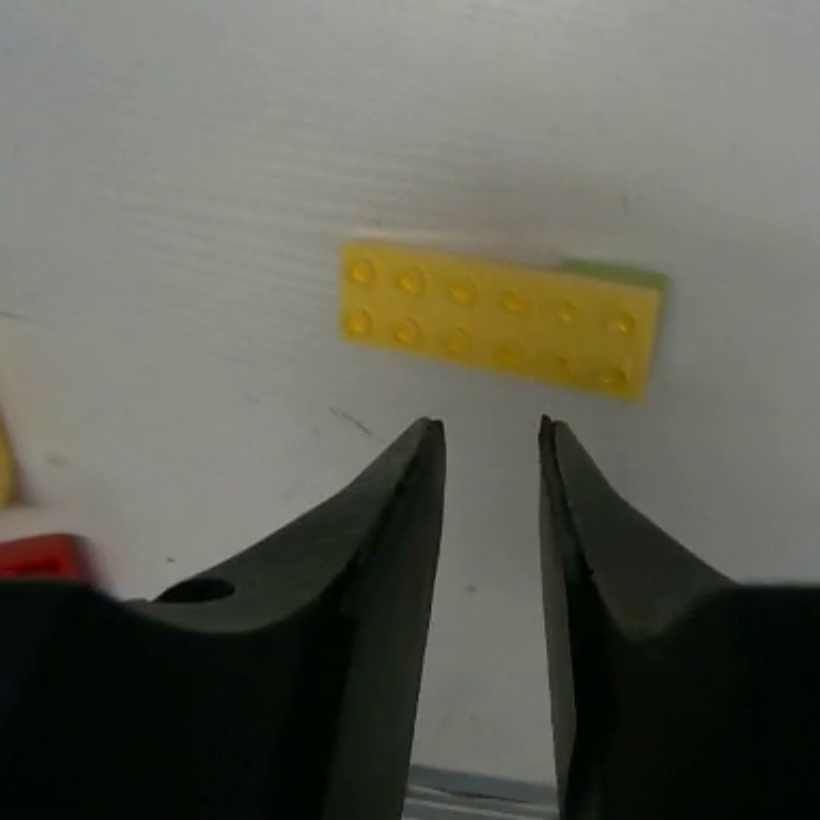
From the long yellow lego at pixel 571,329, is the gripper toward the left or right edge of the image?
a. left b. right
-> a. left
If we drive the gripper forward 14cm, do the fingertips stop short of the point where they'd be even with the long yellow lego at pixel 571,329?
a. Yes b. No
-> b. No
